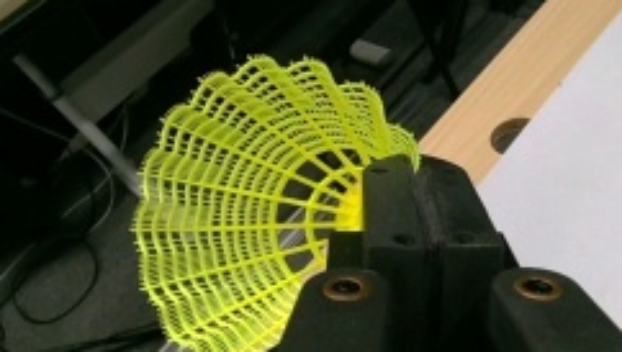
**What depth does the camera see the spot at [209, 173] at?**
Around 0.6 ft

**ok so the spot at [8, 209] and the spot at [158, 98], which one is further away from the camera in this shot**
The spot at [158, 98]

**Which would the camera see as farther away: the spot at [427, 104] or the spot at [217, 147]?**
The spot at [427, 104]

